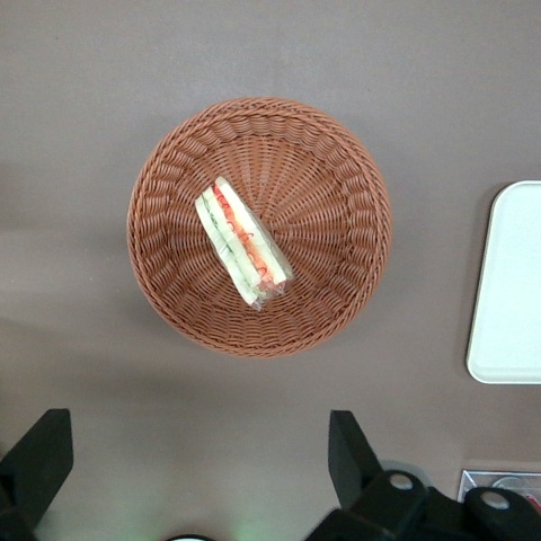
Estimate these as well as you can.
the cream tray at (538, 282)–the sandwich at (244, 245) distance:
15.3 inches
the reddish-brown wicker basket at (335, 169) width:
11.5 inches
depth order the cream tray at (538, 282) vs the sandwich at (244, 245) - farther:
the cream tray
